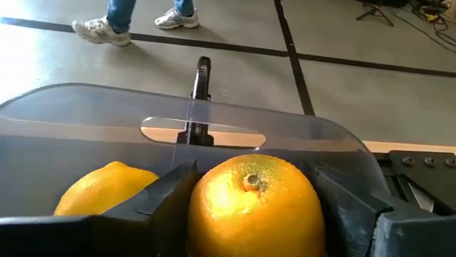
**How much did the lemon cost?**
Can't tell from the photo.

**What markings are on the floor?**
Dark straight lines.

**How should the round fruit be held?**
Gently, without squeezing hard.

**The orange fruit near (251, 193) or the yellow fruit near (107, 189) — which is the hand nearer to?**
the orange fruit

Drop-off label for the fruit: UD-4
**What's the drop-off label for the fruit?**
The drop-off label for the fruit is UD-4.

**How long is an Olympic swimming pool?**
50 metres.

